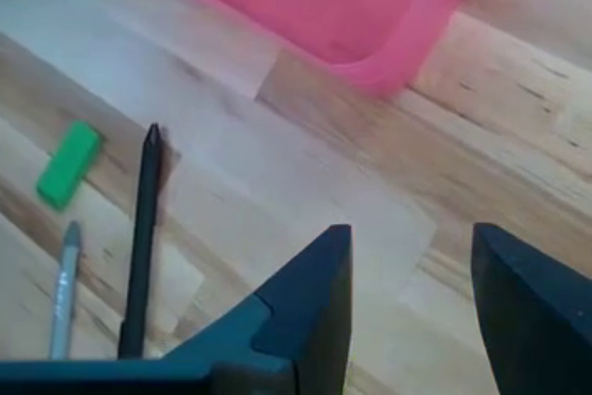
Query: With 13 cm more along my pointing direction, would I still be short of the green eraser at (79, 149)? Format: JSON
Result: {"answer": true}
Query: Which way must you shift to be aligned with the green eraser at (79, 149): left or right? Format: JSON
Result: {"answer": "left"}
